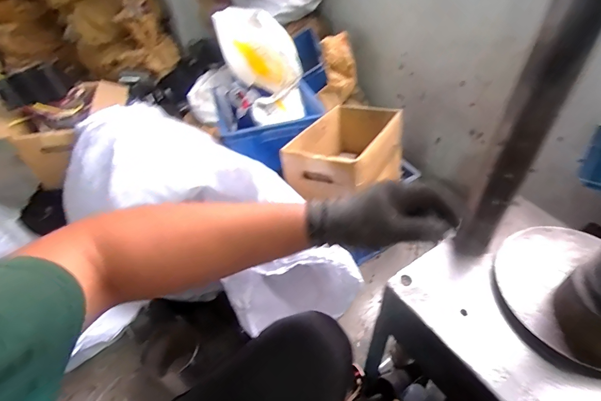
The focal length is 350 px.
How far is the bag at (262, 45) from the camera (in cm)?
97.3
